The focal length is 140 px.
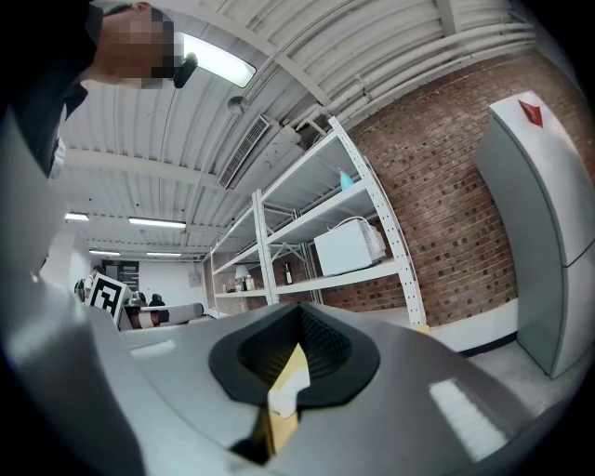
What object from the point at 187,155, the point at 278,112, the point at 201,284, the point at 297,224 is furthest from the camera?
the point at 201,284

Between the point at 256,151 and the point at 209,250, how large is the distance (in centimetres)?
495.8

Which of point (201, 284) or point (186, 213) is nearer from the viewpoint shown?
point (186, 213)

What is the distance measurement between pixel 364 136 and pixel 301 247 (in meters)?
1.430

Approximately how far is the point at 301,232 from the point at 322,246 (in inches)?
14.69

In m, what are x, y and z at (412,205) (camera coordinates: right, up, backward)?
(0.904, 0.231, -0.959)

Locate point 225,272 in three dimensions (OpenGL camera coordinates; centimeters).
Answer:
(-139.0, -70.7, -232.4)

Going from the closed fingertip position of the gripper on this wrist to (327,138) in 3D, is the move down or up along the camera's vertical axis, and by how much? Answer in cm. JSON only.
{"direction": "up", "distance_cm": 66.1}

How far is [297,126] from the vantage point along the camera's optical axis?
1347 mm

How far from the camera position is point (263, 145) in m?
1.472

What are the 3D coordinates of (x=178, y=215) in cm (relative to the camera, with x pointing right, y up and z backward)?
(-283.1, 43.5, -257.9)

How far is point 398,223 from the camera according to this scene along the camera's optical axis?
0.999 meters

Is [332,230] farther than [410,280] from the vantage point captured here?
Yes

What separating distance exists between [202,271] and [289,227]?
662.1 cm

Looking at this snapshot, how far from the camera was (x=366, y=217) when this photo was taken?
1.141 metres

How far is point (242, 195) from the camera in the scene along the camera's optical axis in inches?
105.44

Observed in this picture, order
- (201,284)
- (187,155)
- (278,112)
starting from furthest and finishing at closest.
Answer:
(201,284) → (187,155) → (278,112)

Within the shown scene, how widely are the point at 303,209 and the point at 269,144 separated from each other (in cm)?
86.2

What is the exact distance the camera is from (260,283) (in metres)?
2.281

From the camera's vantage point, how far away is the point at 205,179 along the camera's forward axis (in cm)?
182.1

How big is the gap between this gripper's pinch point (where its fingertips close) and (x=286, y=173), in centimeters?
106.0

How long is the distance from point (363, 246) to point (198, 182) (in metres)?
2.237

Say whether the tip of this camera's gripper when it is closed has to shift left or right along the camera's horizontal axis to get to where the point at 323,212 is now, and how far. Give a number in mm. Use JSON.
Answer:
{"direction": "right", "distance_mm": 135}

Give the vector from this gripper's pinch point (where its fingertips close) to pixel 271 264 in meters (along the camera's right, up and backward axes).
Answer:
(-0.246, -0.198, -1.021)

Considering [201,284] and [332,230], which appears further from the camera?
[201,284]

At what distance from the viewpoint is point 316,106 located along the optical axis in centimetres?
116.4

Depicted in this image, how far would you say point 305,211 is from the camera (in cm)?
165.8
